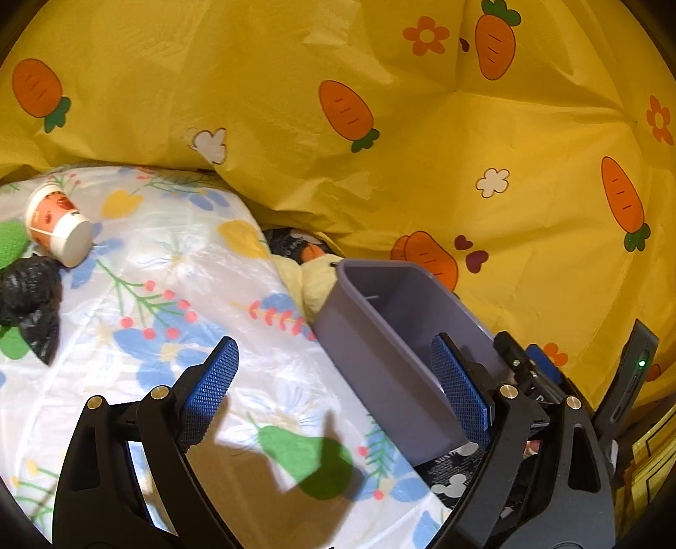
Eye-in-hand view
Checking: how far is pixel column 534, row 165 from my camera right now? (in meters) Roughly 0.336 meters.
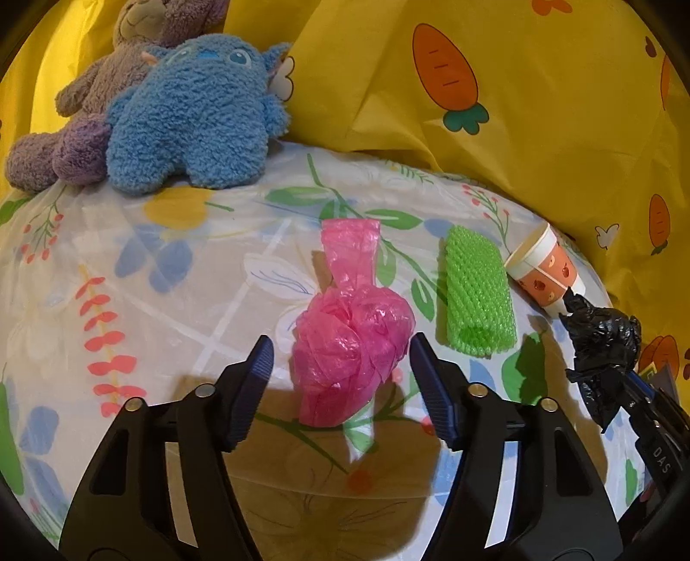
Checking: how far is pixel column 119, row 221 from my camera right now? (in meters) Roughly 0.156 meters.
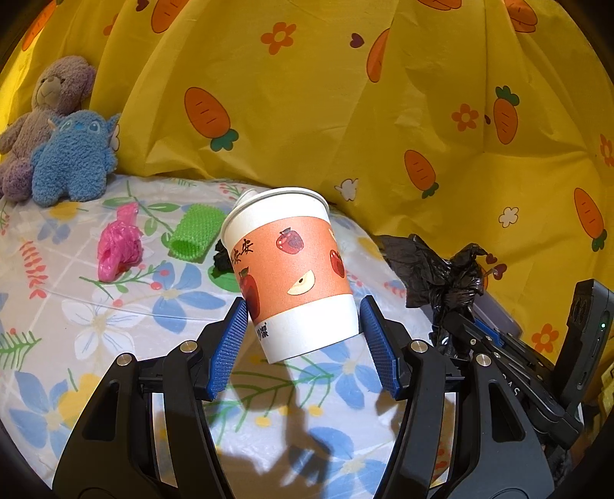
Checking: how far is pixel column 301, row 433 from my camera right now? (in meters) Roughly 0.151 meters.
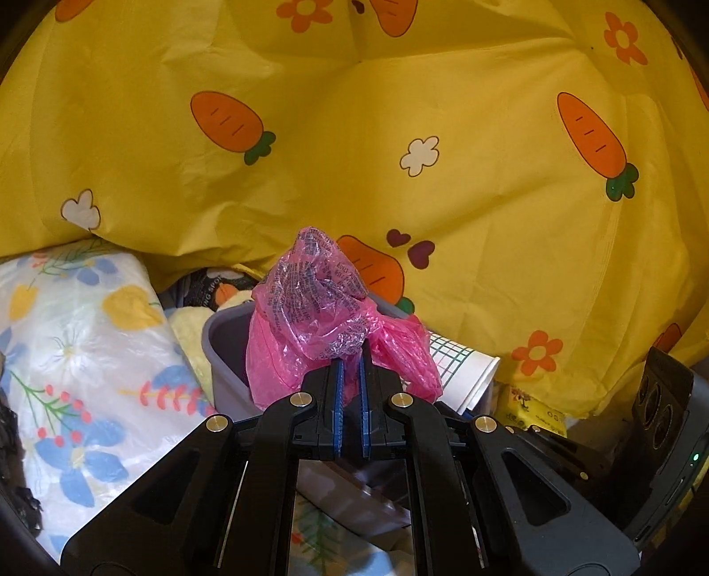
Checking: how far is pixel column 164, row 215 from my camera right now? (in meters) Roughly 0.330 meters.
